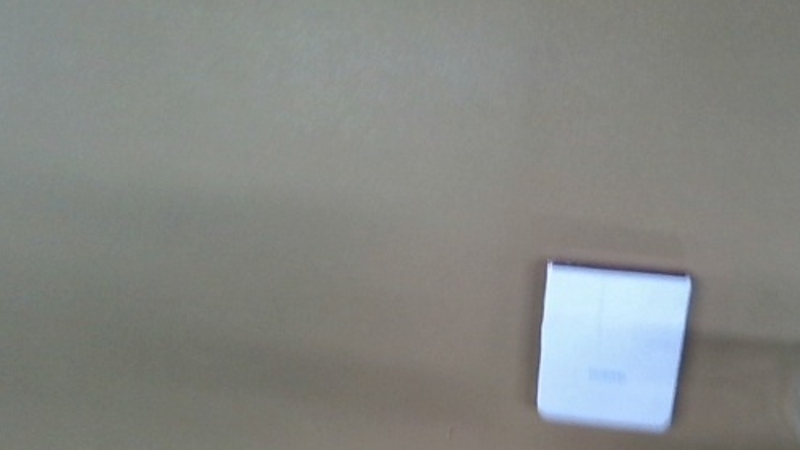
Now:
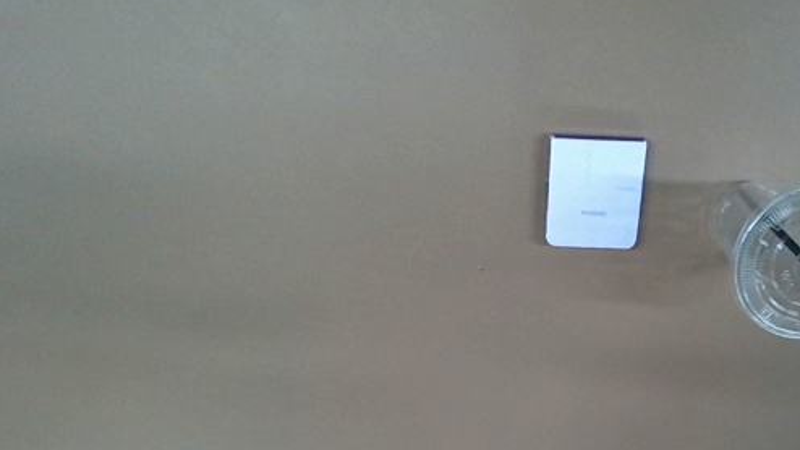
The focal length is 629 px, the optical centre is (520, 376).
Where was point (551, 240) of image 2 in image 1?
[544, 407]
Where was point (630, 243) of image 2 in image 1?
[662, 418]
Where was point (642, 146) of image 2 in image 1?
[683, 285]
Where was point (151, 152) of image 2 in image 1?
[37, 253]
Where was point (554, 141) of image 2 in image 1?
[552, 272]
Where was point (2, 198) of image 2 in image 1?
out of view
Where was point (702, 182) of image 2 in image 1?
[774, 338]
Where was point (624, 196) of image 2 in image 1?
[654, 354]
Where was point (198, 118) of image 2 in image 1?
[92, 214]
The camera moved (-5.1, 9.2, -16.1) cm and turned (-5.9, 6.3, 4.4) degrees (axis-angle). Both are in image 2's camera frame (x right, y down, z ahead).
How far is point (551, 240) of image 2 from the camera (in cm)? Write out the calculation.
Same point in image 1: (544, 407)
Lens distortion: small
Without the rotation = (544, 407) rotated by (5.9, -6.3, -4.4) degrees = (475, 343)
Shift in y = 343 - 240 = 103 px
Pixels from centre = 343 - 376 = -33 px
Depth = (focal length × move down - pixels from centre × move ahead) / shift = (629 × 9.2 - (-33) × (-16.1)) / 103 = (5786.8 - 531.3) / 103 = 5255.5 / 103 = 51.0 cm
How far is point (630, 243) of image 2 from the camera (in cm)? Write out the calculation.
Same point in image 1: (662, 418)
Lens distortion: small
Without the rotation = (662, 418) rotated by (5.9, -6.3, -4.4) degrees = (591, 345)
Shift in y = 345 - 243 = 102 px
Pixels from centre = 345 - 376 = -31 px
Depth = (focal length × move down - pixels from centre × move ahead) / shift = (629 × 9.2 - (-31) × (-16.1)) / 102 = (5786.8 - 499.1) / 102 = 5287.7 / 102 = 51.8 cm
